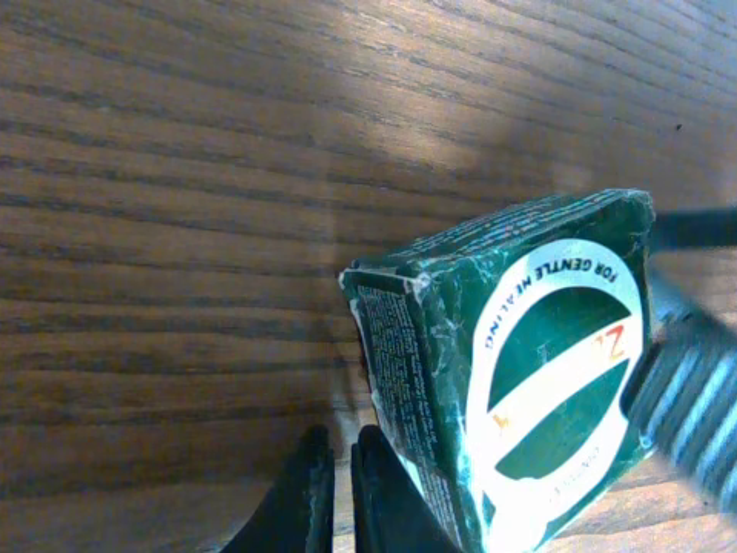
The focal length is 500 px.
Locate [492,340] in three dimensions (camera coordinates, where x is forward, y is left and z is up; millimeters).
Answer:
(84, -20, -11)

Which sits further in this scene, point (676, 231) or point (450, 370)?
point (676, 231)

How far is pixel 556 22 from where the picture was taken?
0.423ft

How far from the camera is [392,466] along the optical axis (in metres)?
0.078

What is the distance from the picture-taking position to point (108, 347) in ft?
0.247

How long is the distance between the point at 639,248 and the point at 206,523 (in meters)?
0.097

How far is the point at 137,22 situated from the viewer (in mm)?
74

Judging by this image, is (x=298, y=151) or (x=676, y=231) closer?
(x=298, y=151)

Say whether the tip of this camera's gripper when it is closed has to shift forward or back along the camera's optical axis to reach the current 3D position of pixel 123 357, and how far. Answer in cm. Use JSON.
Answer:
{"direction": "back", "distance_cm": 1.8}

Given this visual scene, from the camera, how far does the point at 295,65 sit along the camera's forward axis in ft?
0.294

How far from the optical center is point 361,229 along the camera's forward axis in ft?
0.328

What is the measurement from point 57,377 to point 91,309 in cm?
1.1

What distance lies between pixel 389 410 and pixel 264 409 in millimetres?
23

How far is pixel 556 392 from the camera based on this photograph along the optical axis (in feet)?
0.306

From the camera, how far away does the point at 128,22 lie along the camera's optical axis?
0.074 meters

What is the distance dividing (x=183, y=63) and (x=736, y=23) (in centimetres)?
19.6

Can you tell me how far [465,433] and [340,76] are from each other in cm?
6.9

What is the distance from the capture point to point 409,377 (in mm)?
84

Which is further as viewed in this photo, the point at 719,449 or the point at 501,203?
the point at 501,203

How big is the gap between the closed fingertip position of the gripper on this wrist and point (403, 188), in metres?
0.055

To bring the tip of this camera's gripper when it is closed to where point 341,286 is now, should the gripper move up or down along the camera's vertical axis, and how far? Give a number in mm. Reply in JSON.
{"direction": "up", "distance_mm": 32}

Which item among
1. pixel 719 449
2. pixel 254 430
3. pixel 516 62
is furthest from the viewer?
pixel 516 62

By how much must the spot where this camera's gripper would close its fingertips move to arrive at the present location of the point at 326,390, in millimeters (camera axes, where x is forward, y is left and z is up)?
(3, 1, 11)

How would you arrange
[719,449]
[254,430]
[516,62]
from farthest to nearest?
[516,62]
[254,430]
[719,449]

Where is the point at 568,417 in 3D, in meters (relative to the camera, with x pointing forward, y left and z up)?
(0.095, -0.037, -0.026)

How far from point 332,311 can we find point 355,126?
3.6 cm

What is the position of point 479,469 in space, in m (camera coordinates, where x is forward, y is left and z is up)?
(0.085, -0.019, -0.033)
